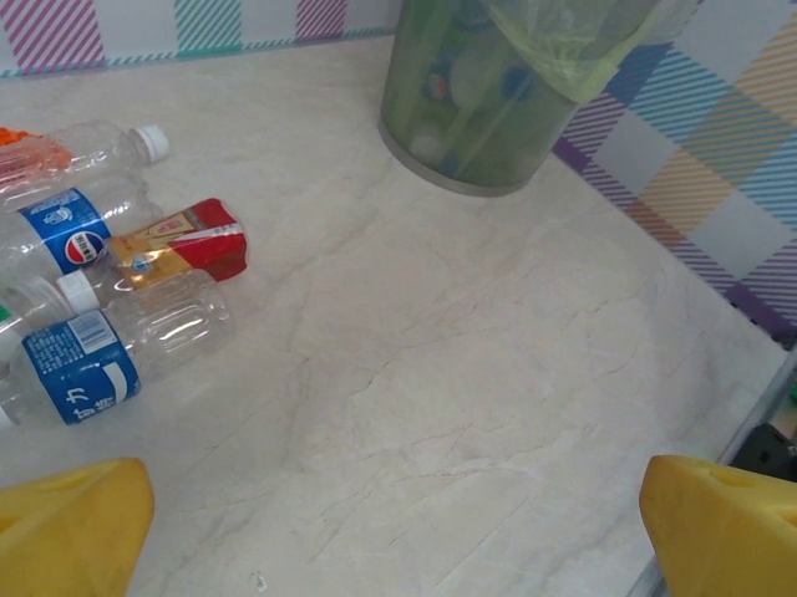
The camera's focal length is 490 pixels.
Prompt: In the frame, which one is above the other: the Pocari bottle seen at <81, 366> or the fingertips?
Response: the Pocari bottle seen at <81, 366>

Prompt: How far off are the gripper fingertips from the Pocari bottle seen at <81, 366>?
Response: 27 cm

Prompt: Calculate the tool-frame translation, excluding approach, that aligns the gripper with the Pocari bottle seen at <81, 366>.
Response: 18 cm to the left, then 9 cm down

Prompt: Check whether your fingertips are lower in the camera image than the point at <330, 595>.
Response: no

